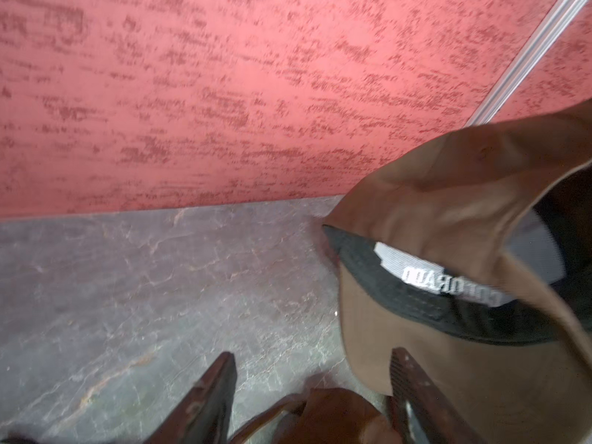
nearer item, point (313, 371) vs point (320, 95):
Point (313, 371)
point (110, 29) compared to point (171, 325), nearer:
Point (110, 29)
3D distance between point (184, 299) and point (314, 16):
43.8 centimetres
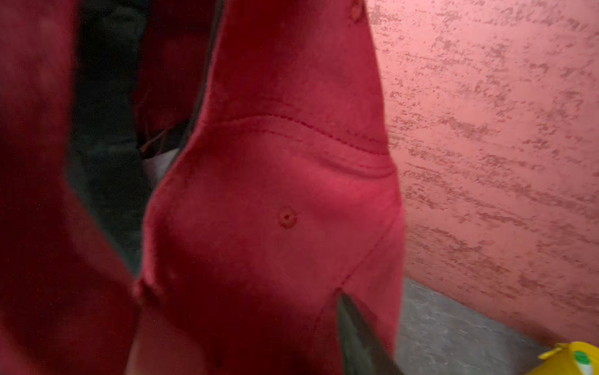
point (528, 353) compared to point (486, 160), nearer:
Point (486, 160)
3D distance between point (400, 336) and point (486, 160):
31.6 centimetres
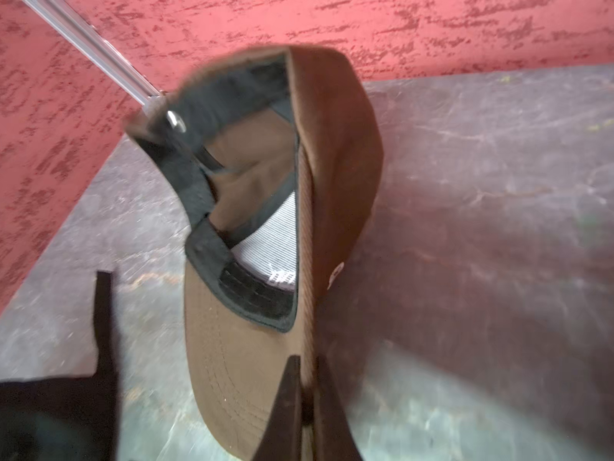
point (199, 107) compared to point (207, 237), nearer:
Point (199, 107)
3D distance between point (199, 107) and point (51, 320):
40.3 centimetres
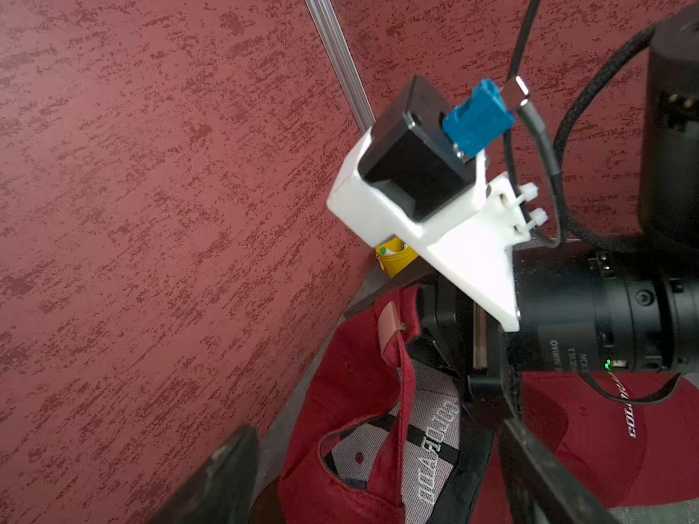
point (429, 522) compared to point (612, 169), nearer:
Point (429, 522)
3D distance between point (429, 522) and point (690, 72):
25.2 centimetres
